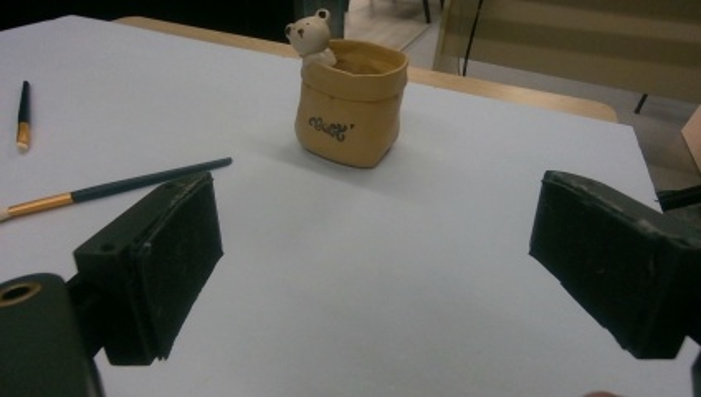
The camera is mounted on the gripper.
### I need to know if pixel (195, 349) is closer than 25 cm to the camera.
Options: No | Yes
Yes

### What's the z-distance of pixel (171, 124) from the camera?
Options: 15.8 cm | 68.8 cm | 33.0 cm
33.0 cm

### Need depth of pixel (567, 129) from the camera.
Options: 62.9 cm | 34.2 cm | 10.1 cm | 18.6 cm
34.2 cm

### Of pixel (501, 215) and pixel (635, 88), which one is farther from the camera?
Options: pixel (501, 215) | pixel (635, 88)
pixel (635, 88)

